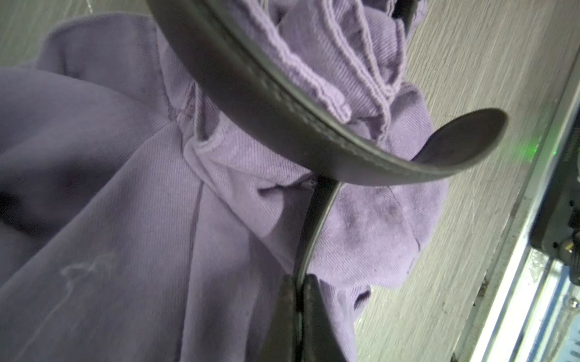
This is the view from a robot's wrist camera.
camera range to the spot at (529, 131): 19.8 cm
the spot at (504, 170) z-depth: 19.5 cm
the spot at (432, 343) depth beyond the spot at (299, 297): 11.1 cm
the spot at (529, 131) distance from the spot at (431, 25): 13.8 cm
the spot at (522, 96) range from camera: 19.5 cm
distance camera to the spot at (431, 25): 18.1 cm
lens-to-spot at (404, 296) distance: 18.6 cm
